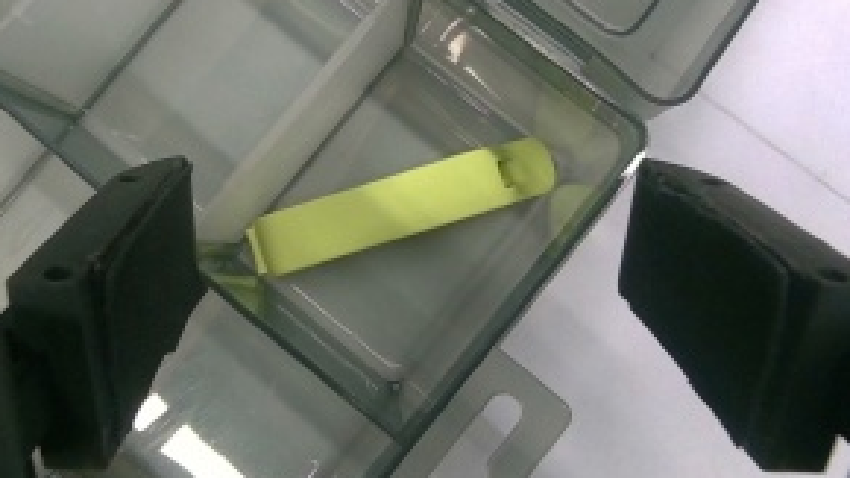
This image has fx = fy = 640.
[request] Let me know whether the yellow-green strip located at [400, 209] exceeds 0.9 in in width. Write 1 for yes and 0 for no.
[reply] 0
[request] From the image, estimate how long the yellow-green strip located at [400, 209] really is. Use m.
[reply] Approx. 0.067 m.
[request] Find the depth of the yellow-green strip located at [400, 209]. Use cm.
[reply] Approx. 13.1 cm.
